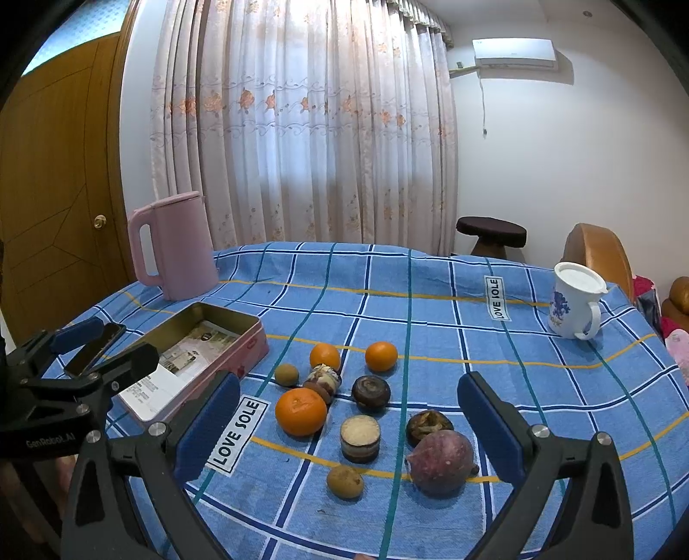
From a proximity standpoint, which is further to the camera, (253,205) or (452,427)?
(253,205)

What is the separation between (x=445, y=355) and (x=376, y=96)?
5.612ft

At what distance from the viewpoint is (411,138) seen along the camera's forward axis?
1.757 m

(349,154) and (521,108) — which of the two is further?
(521,108)

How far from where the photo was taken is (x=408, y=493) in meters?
0.162

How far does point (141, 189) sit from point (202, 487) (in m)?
1.125

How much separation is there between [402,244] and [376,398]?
6.086ft

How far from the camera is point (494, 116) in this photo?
1.749 m

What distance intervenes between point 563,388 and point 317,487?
0.968 ft

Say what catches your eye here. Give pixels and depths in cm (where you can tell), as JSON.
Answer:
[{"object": "stool", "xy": [491, 232], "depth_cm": 175.5}, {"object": "purple fig-like fruit", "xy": [441, 462], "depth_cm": 14.8}, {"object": "white mug", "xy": [575, 306]}, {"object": "open pink tin box", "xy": [198, 357], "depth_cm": 31.9}]

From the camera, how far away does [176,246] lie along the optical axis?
443 mm

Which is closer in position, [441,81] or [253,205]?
[253,205]

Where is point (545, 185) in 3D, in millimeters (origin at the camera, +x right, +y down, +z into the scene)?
(1778, -1001, 1721)

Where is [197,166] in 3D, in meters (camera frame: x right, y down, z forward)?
(-0.627, -0.546, 0.879)

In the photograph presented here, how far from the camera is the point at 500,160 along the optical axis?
1921mm

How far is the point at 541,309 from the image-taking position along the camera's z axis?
378 mm

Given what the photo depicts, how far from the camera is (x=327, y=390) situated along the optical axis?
0.244 meters

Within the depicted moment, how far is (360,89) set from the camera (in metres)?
1.245
